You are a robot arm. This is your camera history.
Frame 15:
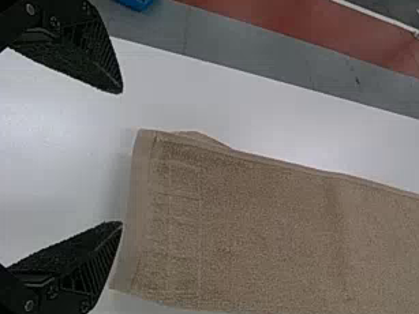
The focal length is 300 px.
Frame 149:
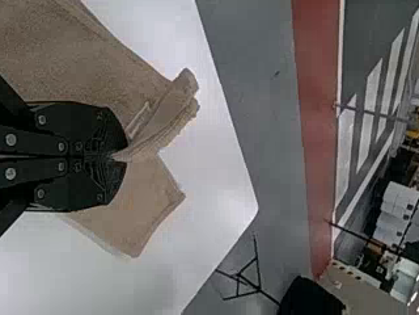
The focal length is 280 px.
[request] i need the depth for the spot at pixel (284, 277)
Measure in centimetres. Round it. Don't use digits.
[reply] Four hundred ten centimetres.
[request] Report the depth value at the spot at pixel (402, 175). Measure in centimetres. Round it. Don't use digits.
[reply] Seven hundred thirty centimetres.
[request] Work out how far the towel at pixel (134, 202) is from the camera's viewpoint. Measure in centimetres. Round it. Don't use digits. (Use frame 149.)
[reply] Fifty-two centimetres.
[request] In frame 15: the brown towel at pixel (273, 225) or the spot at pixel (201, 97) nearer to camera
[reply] The brown towel at pixel (273, 225).
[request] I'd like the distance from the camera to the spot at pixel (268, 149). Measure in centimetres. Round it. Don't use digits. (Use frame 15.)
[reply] Thirty-six centimetres.
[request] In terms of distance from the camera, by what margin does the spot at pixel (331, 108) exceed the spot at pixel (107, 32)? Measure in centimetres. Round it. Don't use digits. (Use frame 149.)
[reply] Two hundred eighty-nine centimetres.
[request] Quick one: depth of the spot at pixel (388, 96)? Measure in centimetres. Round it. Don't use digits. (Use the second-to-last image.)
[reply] Two hundred five centimetres.
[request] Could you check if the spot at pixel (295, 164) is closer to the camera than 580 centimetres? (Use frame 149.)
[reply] Yes.
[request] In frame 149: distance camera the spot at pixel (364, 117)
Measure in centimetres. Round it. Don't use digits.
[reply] Four hundred thirty-eight centimetres.
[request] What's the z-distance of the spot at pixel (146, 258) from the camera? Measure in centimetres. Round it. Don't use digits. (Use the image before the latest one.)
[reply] Twenty-six centimetres.
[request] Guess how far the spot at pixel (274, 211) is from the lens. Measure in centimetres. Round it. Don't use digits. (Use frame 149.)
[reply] Three hundred five centimetres.
